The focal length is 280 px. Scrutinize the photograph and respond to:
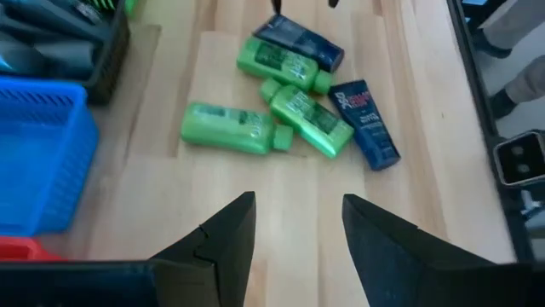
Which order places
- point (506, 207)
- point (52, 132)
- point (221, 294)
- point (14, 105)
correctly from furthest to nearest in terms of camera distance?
point (506, 207)
point (52, 132)
point (14, 105)
point (221, 294)

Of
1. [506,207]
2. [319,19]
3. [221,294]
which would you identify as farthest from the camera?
[319,19]

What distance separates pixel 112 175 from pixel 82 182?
0.02 metres

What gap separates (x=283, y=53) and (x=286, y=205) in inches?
5.94

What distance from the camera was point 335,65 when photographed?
0.964ft

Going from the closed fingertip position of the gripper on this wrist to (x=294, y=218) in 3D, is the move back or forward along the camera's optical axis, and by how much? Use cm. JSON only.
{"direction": "forward", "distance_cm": 13.4}

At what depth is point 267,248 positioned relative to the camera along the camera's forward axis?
23.2cm

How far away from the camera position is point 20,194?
0.22 m

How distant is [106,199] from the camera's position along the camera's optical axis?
232 millimetres

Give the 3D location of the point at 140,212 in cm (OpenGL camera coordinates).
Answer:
(-11.4, -4.8, -23.1)

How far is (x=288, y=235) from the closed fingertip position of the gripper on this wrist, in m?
0.14

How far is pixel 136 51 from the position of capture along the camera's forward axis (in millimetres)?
290

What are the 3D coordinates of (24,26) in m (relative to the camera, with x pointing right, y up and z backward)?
(-0.218, 0.112, -0.238)

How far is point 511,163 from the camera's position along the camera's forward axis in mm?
261

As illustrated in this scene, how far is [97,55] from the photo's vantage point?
23.6cm

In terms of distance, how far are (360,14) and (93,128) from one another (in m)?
0.33

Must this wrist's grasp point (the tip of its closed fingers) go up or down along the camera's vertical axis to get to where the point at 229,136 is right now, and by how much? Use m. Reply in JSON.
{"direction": "up", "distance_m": 0.036}

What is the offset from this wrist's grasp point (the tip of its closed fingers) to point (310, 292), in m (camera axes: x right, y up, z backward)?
(0.019, -0.092, -0.113)

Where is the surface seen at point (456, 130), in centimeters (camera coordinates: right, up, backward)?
(19.8, 2.8, -29.9)

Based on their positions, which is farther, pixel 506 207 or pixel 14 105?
pixel 506 207

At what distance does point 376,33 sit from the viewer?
1.118ft

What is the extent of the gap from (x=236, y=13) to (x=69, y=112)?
0.21 meters

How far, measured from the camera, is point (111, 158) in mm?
245

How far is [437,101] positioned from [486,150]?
7.3 cm

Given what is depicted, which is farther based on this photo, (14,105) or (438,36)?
(438,36)

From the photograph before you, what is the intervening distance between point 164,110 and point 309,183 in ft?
0.52

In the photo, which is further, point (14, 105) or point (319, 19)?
point (319, 19)
